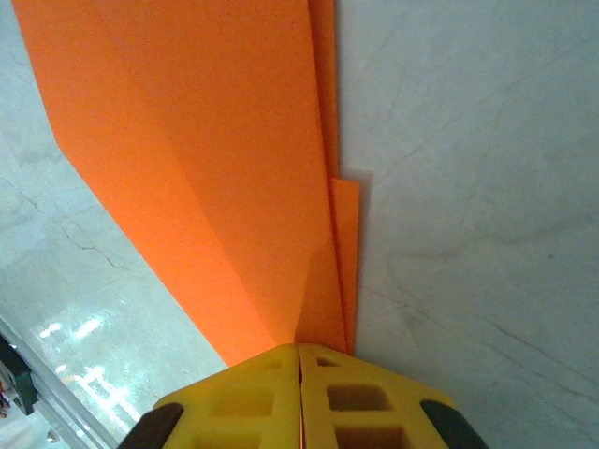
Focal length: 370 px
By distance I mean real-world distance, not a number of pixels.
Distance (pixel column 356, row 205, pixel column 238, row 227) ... 1.2 in
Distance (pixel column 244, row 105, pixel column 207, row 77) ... 0.4 in
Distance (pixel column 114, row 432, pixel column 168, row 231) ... 7.2 in
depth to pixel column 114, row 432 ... 8.5 in
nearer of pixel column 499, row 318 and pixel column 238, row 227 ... Pixel column 499, row 318
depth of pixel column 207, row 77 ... 2.8 in
